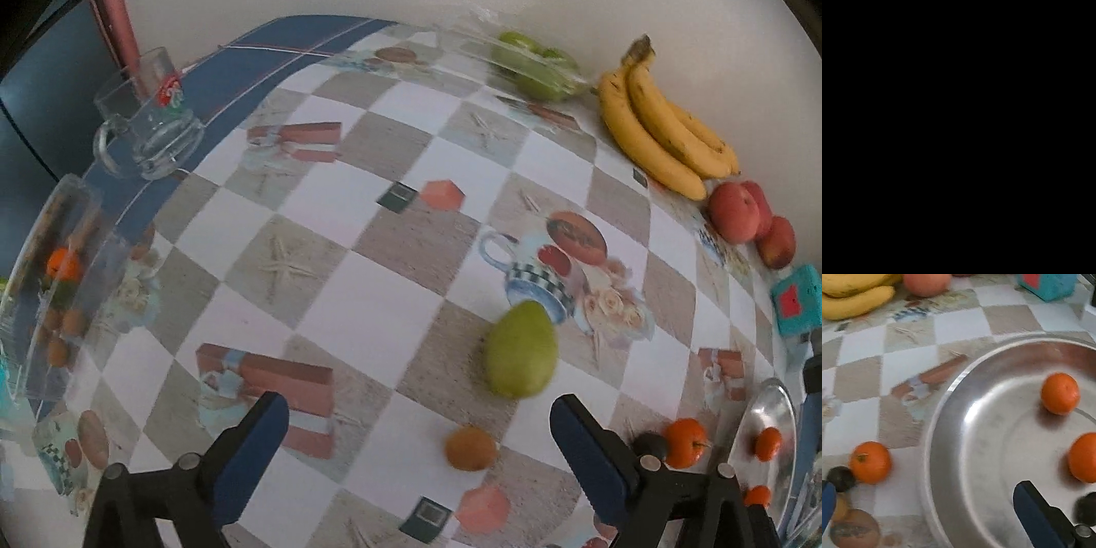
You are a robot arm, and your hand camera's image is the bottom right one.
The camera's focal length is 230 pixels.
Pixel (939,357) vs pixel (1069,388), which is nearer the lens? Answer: pixel (1069,388)
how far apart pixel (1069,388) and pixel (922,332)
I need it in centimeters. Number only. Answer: 18.7
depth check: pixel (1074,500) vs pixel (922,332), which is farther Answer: pixel (922,332)
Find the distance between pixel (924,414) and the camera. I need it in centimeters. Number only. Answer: 21.9
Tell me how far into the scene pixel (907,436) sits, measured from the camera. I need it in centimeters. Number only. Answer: 20.9
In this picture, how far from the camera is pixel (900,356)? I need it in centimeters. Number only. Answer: 26.0
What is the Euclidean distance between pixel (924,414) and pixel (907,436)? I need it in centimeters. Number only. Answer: 2.7
